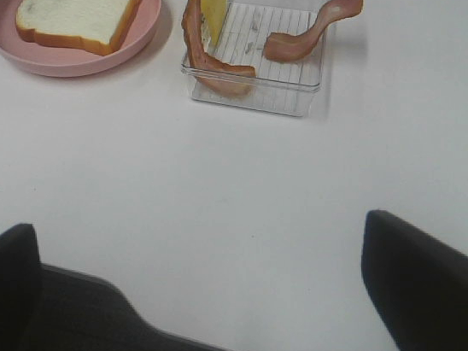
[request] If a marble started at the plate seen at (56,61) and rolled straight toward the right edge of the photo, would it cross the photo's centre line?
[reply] yes
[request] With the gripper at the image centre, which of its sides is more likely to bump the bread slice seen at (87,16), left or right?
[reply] left
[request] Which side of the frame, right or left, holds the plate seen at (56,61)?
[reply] left
